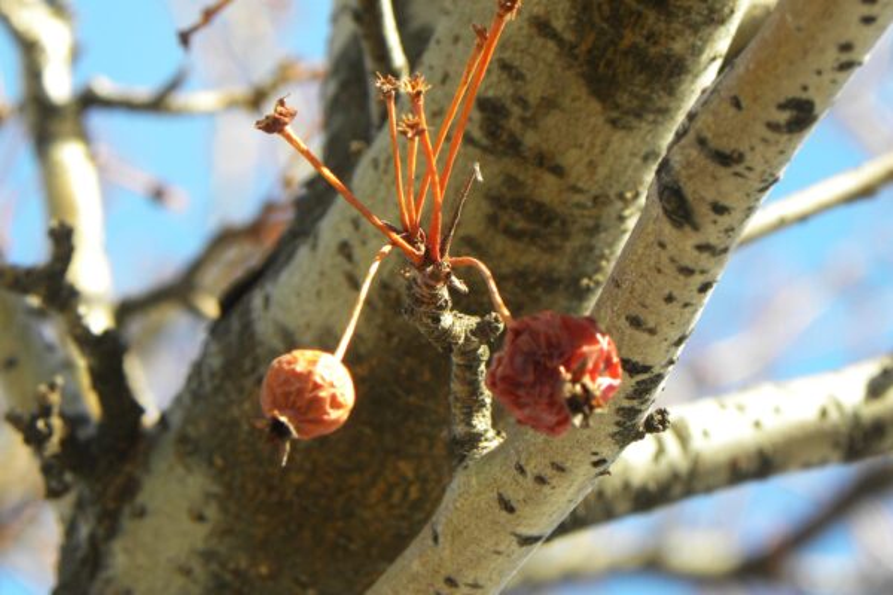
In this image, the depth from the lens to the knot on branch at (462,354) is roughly 17.5 centimetres.
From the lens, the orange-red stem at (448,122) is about 16.1 centimetres away.
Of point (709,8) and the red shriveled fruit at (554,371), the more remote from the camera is point (709,8).
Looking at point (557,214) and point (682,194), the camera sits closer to point (682,194).
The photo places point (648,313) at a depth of 16.4 centimetres.
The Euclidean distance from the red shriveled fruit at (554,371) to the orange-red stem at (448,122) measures 2.6 centimetres.
